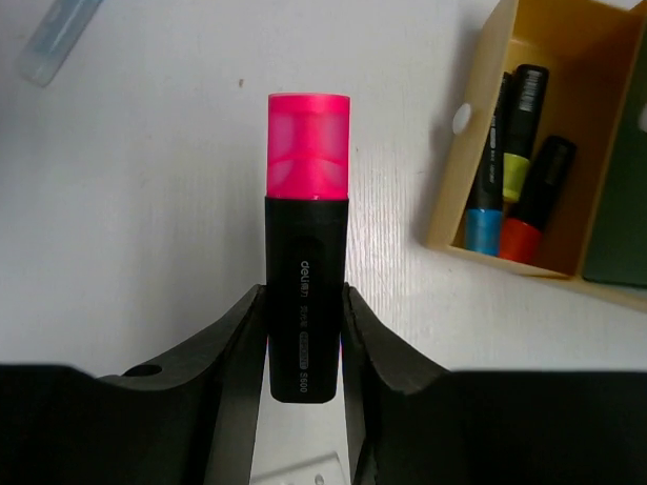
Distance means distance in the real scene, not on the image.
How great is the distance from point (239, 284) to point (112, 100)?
168mm

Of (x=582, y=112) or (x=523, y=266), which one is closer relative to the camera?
(x=523, y=266)

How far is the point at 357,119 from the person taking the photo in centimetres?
31.9

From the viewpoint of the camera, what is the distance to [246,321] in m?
0.107

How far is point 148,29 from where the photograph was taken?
12.28 inches

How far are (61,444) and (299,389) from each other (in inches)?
4.52

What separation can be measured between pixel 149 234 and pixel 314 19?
0.679ft

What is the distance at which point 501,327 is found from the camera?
0.319 metres

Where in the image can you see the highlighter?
(307, 255)

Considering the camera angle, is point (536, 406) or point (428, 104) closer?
point (536, 406)

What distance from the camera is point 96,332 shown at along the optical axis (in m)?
0.301

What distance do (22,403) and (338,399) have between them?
300 mm

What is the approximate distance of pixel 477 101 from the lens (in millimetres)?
285

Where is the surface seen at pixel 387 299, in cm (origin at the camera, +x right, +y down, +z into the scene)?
(4.9, 4.3, 31.5)

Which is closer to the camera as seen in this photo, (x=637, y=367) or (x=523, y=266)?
(x=523, y=266)

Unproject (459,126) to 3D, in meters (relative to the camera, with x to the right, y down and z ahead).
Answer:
(0.094, -0.080, 0.285)

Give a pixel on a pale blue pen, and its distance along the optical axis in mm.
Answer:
(64, 33), 304 mm

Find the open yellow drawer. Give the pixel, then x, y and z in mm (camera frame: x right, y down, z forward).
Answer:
(545, 148), at (168, -71, 311)

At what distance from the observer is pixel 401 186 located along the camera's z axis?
1.046ft

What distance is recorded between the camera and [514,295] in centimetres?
32.1
